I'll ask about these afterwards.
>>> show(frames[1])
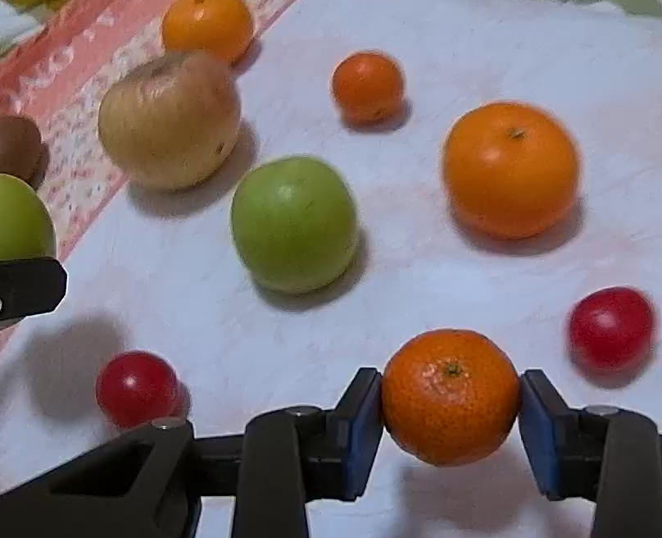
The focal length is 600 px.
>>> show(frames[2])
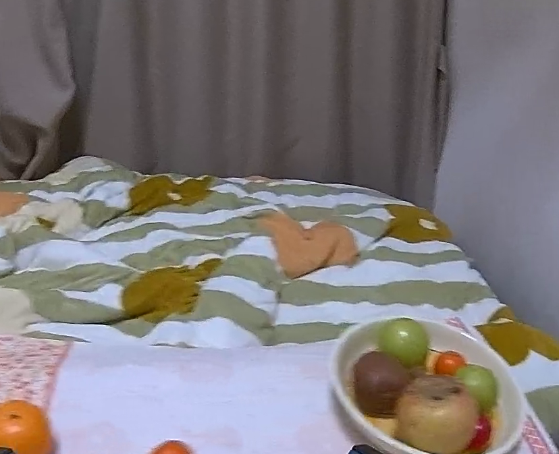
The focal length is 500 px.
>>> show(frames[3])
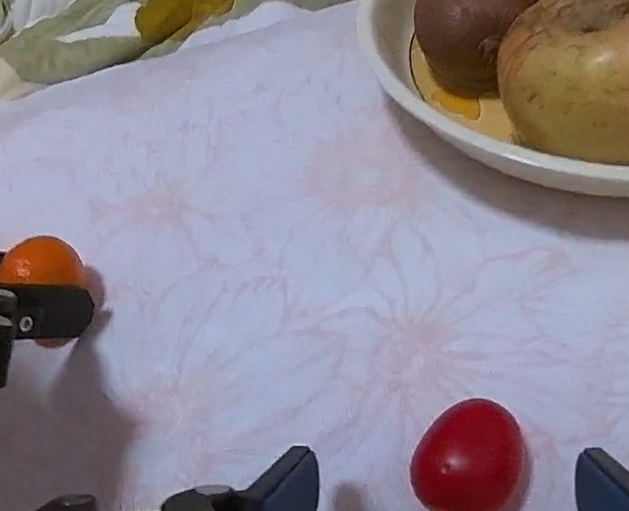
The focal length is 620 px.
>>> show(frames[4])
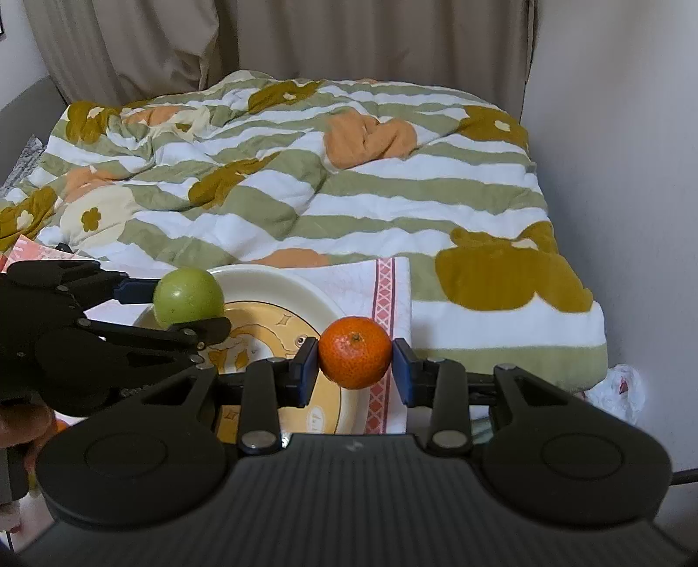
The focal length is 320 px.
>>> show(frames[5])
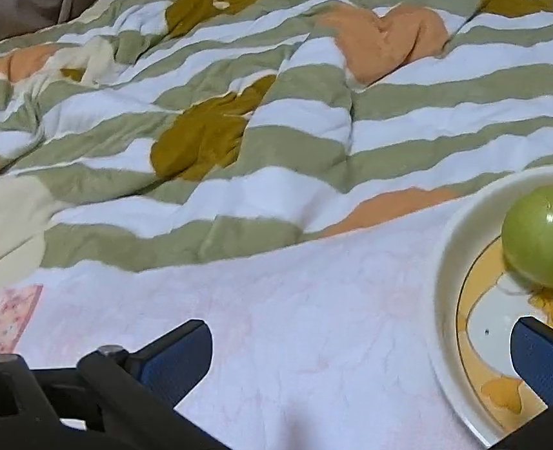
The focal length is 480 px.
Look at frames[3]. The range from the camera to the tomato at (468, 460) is 0.156 meters.
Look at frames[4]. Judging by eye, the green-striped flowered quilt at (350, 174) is 0.688 meters from the camera.
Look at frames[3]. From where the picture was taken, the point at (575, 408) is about 0.178 meters away.
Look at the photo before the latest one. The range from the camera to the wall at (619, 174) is 0.492 meters.
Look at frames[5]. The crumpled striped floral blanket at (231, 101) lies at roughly 0.723 meters from the camera.
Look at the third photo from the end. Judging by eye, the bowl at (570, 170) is 0.186 meters from the camera.
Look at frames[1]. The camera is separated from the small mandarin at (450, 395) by 0.128 meters.
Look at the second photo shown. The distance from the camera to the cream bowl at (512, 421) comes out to 0.421 meters.
